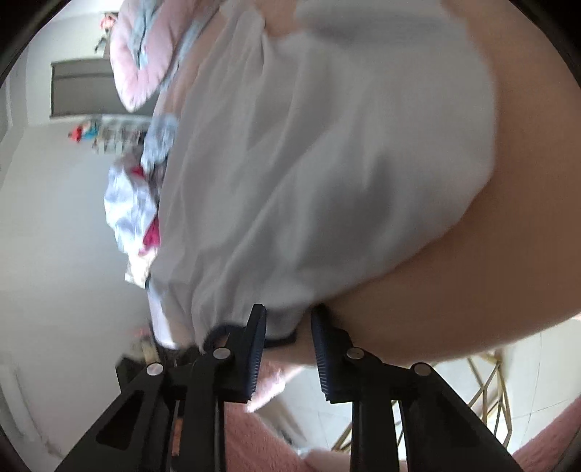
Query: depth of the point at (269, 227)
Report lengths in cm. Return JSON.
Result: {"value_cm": 12.6}
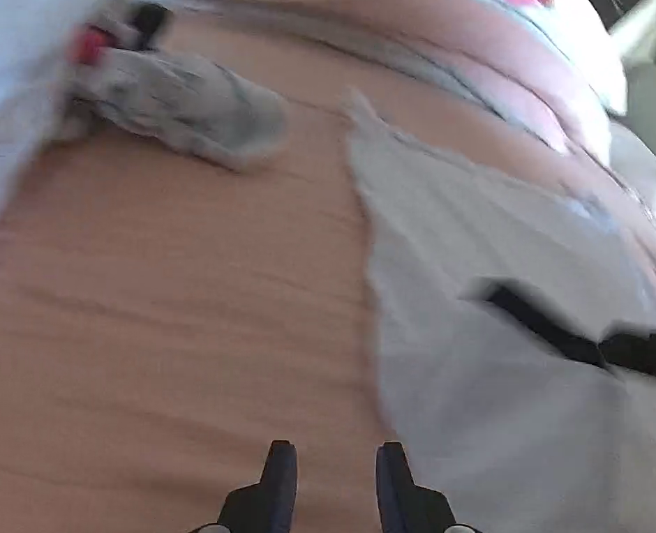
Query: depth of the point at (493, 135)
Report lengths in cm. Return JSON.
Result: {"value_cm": 55.9}
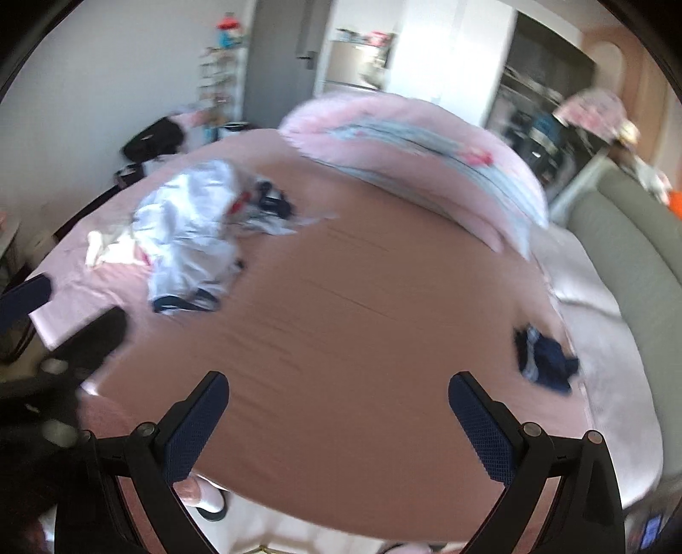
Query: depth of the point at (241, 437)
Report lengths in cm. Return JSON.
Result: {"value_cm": 26.6}
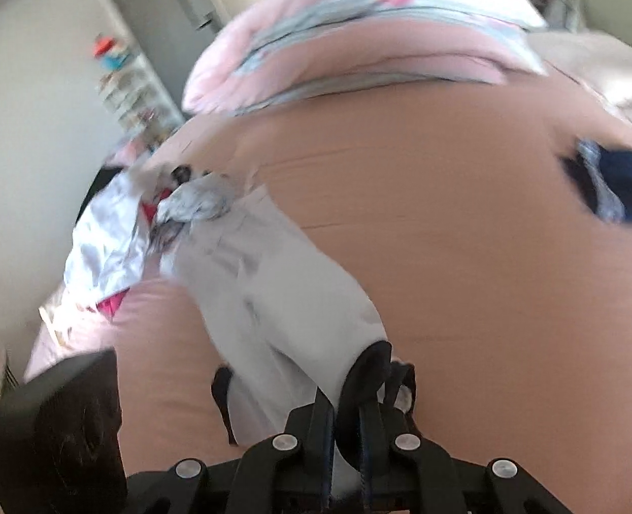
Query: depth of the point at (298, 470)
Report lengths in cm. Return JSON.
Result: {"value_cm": 6.8}
